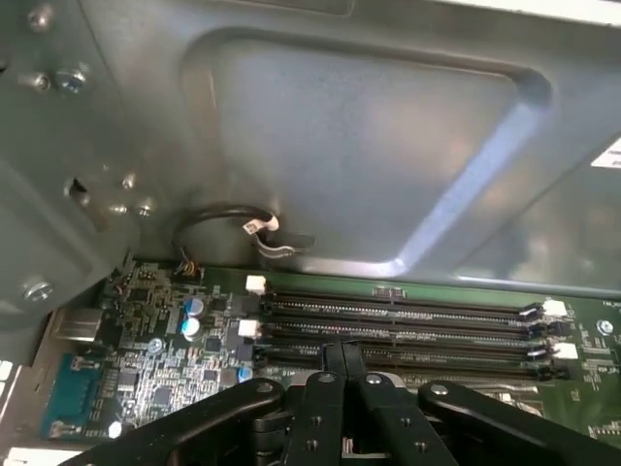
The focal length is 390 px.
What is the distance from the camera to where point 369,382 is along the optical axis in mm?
115

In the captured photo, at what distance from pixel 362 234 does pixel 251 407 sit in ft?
0.303

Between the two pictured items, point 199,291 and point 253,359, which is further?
point 199,291

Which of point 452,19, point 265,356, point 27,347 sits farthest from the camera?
point 265,356

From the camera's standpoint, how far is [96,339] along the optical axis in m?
0.149

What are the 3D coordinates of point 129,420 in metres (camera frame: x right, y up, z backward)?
(-0.076, -0.076, -0.158)

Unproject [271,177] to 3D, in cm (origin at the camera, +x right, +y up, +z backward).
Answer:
(-1.4, 2.1, -13.2)

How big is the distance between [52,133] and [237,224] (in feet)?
0.242

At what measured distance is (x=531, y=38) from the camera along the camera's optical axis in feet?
0.258

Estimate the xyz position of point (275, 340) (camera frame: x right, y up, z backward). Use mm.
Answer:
(-17, -47, -177)

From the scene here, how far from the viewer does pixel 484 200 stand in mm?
134

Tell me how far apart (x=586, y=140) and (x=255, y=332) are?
13.4cm

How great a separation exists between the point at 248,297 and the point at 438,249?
8.6 cm

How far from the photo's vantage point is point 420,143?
0.114 m

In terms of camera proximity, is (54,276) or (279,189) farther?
(279,189)

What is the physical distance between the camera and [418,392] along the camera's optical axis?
0.107 m

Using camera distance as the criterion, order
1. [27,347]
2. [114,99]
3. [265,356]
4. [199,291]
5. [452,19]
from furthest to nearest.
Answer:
[199,291] → [265,356] → [27,347] → [114,99] → [452,19]

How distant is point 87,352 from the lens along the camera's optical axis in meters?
0.165

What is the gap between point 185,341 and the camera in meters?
0.175

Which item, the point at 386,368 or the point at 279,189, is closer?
the point at 279,189

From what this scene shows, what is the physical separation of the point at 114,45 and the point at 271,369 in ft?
0.453

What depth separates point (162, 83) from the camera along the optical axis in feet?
0.307
